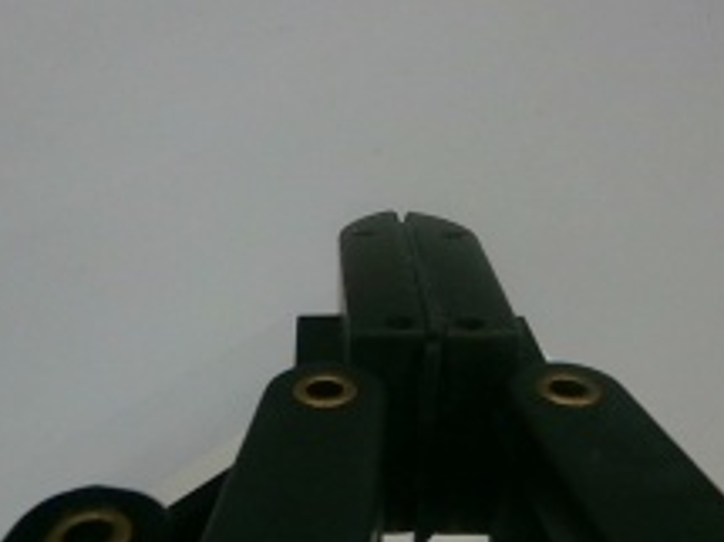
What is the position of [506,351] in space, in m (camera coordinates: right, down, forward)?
(0.017, 0.009, 0.085)

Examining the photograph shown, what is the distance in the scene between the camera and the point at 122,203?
0.778 feet

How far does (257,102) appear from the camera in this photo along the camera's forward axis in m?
0.276

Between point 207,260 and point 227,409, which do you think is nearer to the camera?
point 227,409

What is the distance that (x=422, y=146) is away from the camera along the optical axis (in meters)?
0.267

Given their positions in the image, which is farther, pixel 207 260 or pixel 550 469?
pixel 207 260

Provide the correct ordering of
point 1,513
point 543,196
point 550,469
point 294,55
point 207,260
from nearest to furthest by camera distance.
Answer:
point 550,469, point 1,513, point 207,260, point 543,196, point 294,55

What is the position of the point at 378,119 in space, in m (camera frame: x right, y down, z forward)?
(0.006, -0.056, 0.275)

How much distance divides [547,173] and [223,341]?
0.131 metres

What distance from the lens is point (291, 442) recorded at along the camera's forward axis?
0.226 feet

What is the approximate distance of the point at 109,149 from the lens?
25.3 centimetres

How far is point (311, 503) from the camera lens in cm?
6.1

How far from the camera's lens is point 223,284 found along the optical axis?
0.220m

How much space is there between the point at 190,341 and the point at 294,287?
35mm

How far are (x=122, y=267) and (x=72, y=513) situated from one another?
0.166m

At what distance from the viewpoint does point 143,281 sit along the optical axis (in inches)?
8.57

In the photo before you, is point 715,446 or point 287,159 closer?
point 715,446

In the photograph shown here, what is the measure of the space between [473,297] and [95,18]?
26.7cm

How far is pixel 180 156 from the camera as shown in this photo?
10.00 inches

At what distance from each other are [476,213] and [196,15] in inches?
6.01

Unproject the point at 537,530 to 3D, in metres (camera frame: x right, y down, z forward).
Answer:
(0.018, 0.026, 0.072)

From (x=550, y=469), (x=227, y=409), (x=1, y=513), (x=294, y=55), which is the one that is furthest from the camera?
(x=294, y=55)

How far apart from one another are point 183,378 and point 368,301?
0.120m
